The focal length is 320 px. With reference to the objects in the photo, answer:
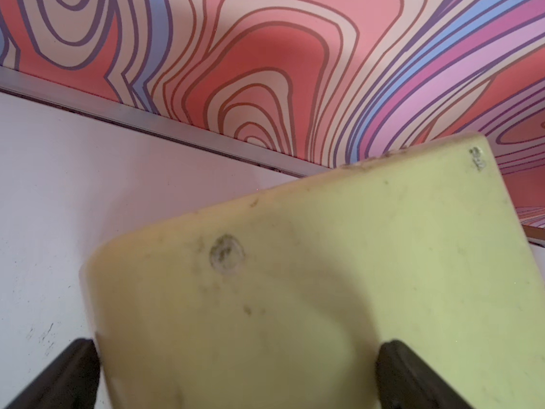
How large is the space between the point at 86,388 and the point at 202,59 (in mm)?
250

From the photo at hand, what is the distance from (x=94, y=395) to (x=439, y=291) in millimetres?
120

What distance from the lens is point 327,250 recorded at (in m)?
0.104

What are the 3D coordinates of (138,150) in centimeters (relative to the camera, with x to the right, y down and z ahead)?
(-13.5, -5.1, 30.9)

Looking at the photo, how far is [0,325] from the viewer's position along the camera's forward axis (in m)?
0.226

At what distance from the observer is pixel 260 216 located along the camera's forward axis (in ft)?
0.308

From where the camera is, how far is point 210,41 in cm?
25.5

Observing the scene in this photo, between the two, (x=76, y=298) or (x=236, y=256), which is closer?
(x=236, y=256)

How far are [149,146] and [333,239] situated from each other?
0.264 metres

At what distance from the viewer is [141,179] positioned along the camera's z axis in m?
0.304

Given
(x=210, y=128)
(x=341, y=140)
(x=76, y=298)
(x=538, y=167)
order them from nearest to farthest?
1. (x=76, y=298)
2. (x=210, y=128)
3. (x=341, y=140)
4. (x=538, y=167)

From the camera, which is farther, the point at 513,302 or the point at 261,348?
the point at 513,302

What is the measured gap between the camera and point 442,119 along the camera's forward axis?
0.362 meters

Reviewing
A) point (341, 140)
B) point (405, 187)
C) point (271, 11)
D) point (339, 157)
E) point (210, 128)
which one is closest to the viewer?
point (405, 187)

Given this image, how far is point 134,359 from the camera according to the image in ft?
0.258

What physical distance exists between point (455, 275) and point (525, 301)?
4.8 cm

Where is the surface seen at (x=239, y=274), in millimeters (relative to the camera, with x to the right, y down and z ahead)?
(-9, 17, 89)

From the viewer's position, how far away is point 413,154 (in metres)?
0.137

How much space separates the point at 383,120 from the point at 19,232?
36.2 cm

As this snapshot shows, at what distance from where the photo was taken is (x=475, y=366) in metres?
0.130

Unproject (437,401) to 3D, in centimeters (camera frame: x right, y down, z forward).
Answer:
(3.6, 4.0, 7.8)

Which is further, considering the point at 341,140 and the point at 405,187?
the point at 341,140

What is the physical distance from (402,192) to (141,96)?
281mm
